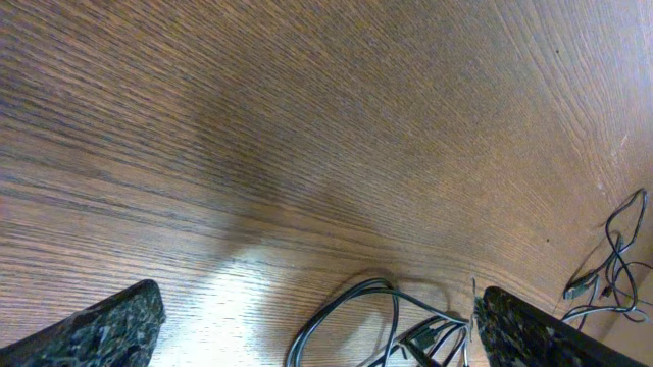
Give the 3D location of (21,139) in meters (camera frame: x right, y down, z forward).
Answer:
(-0.086, -0.013, 0.093)

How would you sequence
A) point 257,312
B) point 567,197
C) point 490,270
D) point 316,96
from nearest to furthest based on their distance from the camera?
point 316,96 → point 257,312 → point 490,270 → point 567,197

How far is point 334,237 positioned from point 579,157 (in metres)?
0.28

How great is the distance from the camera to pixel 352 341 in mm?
221

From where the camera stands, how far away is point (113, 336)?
7.3 cm

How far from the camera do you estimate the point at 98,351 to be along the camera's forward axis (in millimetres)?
68

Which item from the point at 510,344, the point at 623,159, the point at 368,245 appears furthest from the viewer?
the point at 623,159

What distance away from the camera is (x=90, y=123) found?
10.0 cm

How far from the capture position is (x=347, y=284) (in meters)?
0.20

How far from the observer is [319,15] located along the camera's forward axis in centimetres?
12.6

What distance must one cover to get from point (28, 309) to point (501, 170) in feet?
0.88

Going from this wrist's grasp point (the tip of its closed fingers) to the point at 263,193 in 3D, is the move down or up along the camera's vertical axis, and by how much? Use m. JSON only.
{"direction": "up", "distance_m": 0.030}

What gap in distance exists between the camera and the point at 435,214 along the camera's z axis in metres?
0.22

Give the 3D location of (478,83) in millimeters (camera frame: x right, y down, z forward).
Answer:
(87, -59, 190)

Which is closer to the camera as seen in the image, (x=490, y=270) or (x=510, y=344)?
(x=510, y=344)

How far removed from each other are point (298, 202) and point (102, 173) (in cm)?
7.6

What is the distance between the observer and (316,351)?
8.02 inches

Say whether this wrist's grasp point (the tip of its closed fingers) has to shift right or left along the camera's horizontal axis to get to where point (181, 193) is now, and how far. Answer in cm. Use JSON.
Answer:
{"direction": "left", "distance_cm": 5.3}

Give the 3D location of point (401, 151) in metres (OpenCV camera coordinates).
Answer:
(0.040, -0.018, 0.177)

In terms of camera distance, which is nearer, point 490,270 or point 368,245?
point 368,245

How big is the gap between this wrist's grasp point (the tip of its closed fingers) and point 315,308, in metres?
0.10

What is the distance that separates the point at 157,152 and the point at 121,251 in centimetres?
3.9

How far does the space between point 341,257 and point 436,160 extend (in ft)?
0.26

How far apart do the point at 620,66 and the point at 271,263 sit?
0.34 metres

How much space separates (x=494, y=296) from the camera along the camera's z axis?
9.0 cm

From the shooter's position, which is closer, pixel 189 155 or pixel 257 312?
pixel 189 155

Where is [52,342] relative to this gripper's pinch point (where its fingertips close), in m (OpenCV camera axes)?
(-0.049, -0.005, -0.035)
